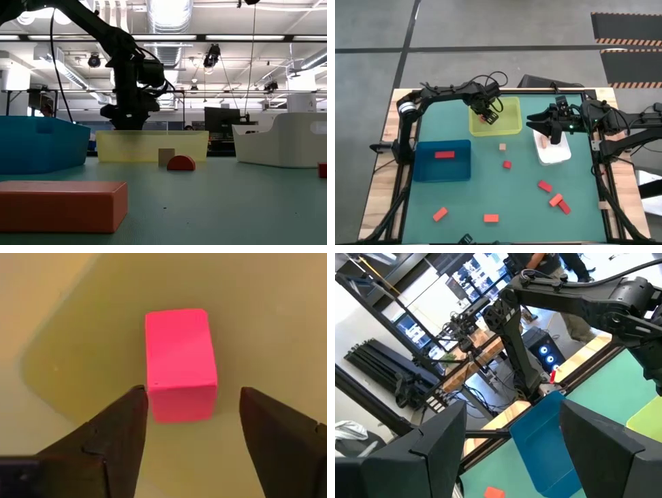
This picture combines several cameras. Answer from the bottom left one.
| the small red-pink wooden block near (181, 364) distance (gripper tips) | 15 millimeters. |
